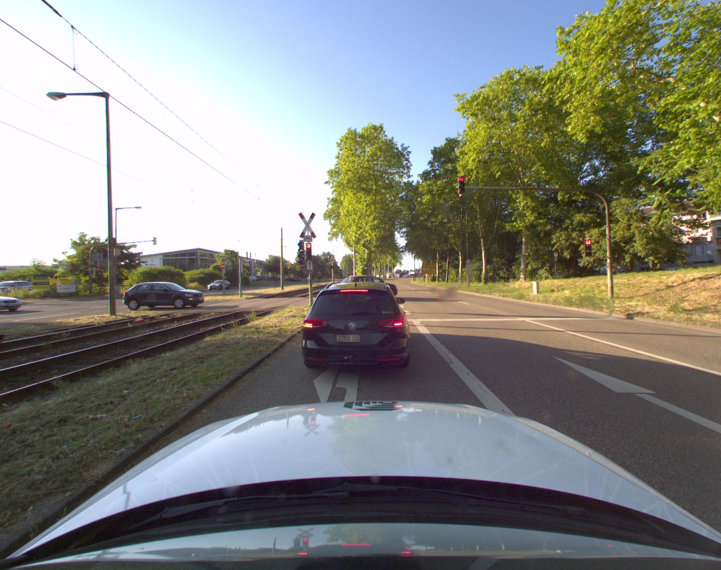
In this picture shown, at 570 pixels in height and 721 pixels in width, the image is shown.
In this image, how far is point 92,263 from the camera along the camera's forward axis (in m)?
36.9

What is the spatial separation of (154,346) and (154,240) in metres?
31.5

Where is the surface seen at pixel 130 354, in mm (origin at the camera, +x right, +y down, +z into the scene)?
(-4633, 1381, 6763)

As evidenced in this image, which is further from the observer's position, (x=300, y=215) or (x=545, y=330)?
(x=300, y=215)

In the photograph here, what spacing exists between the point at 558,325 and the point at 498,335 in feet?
9.56

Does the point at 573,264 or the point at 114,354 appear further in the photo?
the point at 573,264

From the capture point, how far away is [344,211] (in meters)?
42.3

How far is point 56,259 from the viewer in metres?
36.5

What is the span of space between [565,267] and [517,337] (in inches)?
1437

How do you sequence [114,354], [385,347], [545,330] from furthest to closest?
1. [545,330]
2. [114,354]
3. [385,347]

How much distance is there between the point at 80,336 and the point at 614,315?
1829 centimetres

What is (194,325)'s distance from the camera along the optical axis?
470 inches

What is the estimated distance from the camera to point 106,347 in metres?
8.08

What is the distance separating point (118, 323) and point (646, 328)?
18.5 meters

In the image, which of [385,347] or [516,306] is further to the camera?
[516,306]

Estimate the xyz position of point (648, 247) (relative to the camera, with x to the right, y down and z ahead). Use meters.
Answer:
(20.21, -2.60, 22.65)

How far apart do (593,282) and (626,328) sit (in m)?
12.5

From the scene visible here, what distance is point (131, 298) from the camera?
18.8 metres

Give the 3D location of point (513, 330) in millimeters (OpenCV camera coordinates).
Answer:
(4271, 1251, 9140)

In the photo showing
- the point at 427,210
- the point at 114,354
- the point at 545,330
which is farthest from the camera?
the point at 427,210

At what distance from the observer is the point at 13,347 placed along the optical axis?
9.05 m

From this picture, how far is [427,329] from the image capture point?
934cm

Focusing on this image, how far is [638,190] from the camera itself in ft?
81.4
